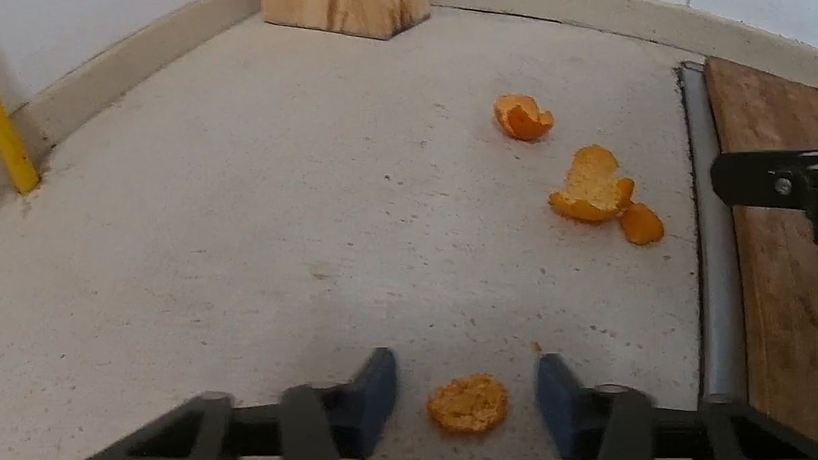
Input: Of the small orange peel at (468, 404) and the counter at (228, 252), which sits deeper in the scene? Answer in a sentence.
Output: Between the small orange peel at (468, 404) and the counter at (228, 252), the one lying at greater depth is the counter.
